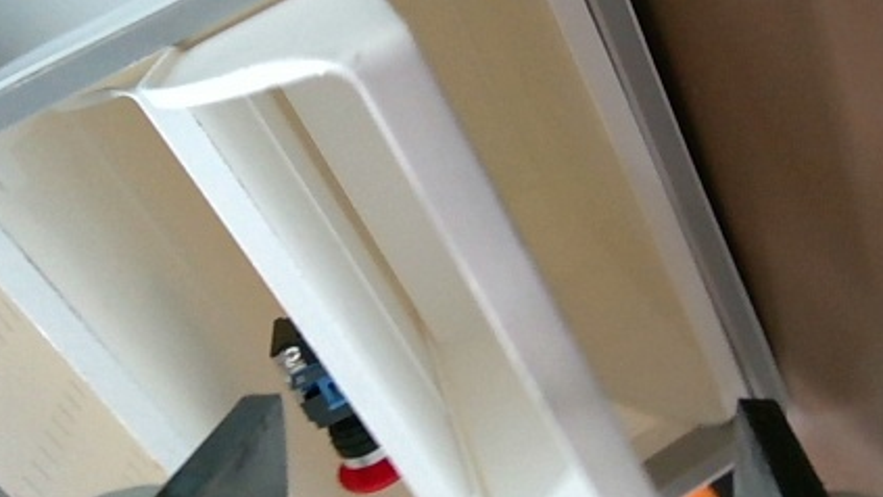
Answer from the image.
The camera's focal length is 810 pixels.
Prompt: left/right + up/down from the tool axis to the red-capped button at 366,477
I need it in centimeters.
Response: Left by 7.3 cm and down by 9.8 cm.

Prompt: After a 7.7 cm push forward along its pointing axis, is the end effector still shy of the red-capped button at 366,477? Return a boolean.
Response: True

